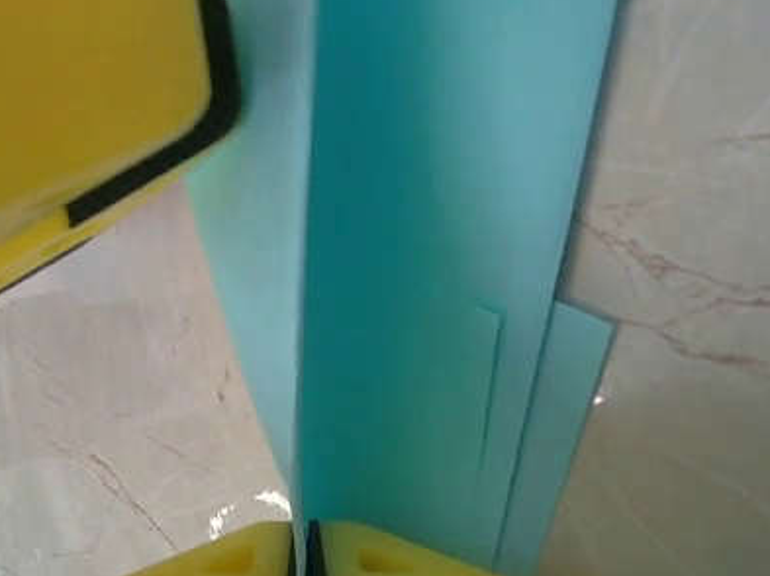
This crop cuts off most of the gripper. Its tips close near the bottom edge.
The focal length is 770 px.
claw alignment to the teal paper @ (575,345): 1.0 inches to the right; 1.3 inches up.
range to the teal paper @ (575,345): 2.8 inches.
